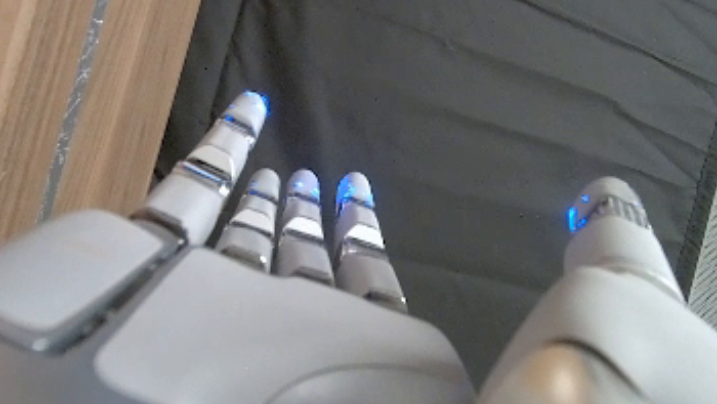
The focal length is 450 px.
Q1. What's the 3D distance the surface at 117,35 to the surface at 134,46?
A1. Around 4.0 cm

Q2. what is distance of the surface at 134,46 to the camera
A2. Around 38.4 cm

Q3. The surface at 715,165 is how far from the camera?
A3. Around 73.5 cm

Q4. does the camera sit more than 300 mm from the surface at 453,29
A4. Yes

